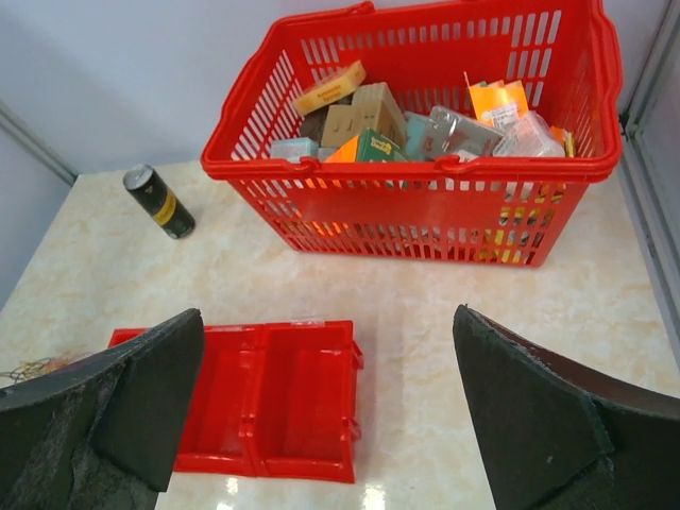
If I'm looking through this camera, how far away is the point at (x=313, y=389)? Approximately 0.565 m.
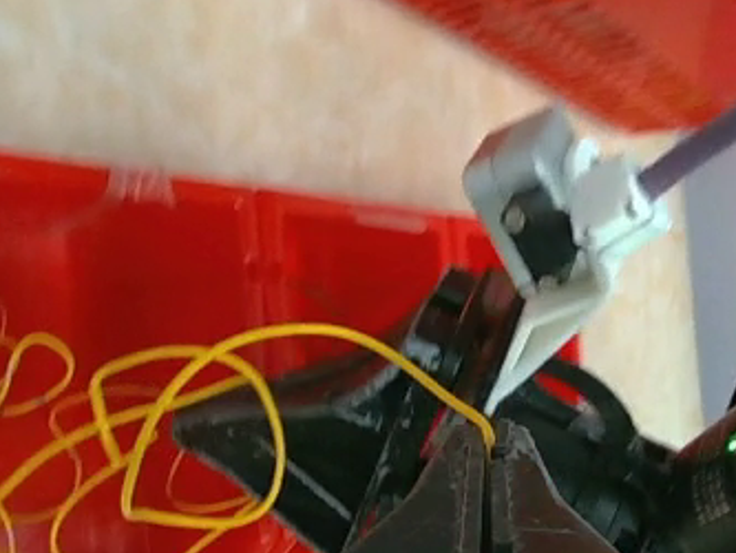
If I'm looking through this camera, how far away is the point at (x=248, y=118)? Approximately 0.460 m.
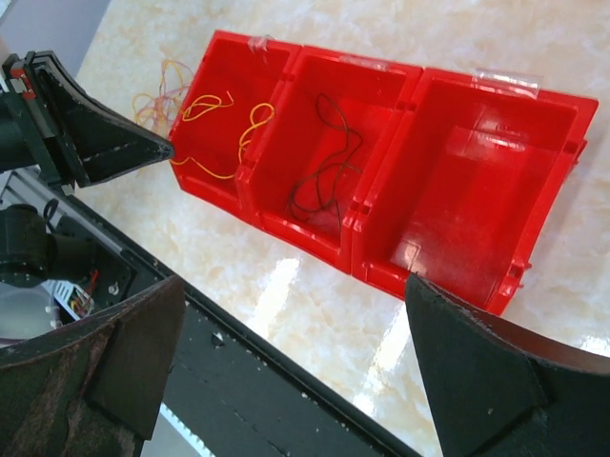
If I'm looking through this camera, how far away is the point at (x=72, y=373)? Approximately 0.074 m.
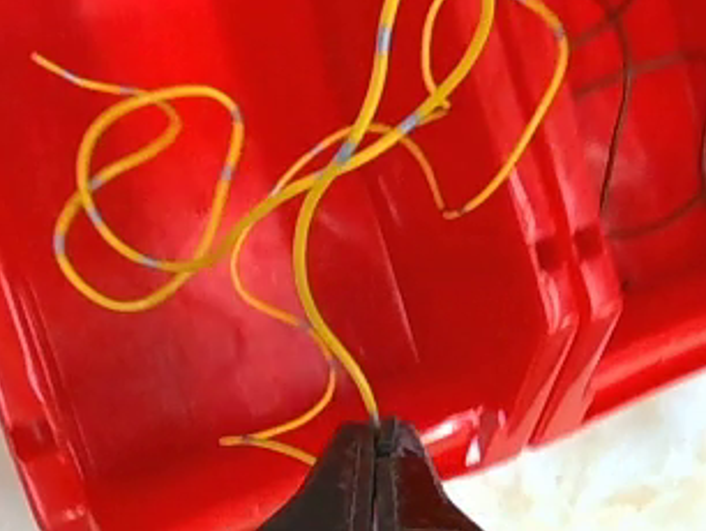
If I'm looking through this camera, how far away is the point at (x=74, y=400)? Approximately 0.235 m.
